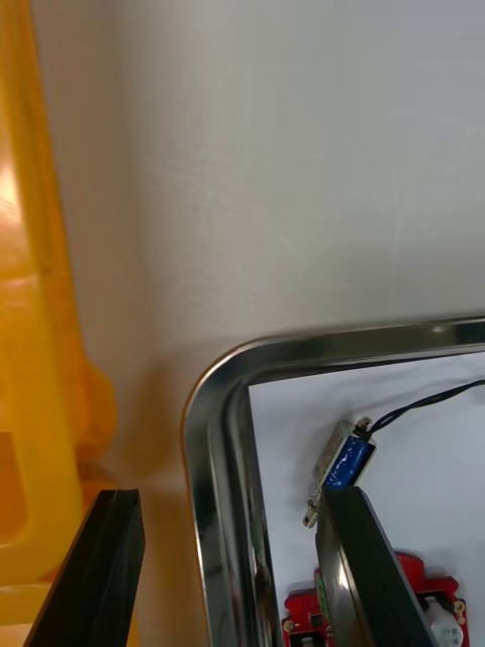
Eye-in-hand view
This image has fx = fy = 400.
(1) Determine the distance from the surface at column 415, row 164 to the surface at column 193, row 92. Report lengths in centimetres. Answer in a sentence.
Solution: A straight line from the surface at column 415, row 164 to the surface at column 193, row 92 would be 9.7 centimetres long.
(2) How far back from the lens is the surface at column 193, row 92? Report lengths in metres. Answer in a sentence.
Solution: Measured from the camera, the surface at column 193, row 92 is 0.159 metres away.
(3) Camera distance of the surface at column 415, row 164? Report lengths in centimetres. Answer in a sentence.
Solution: The estimated depth of the surface at column 415, row 164 from the camera is 16.5 centimetres.
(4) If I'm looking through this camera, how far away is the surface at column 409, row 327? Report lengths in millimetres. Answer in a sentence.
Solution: The surface at column 409, row 327 has a depth from the camera of 146 millimetres.
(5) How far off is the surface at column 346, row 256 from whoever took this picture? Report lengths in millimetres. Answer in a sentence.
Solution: The z-distance from the camera to the surface at column 346, row 256 is 171 millimetres.
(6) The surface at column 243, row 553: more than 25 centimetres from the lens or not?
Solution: no
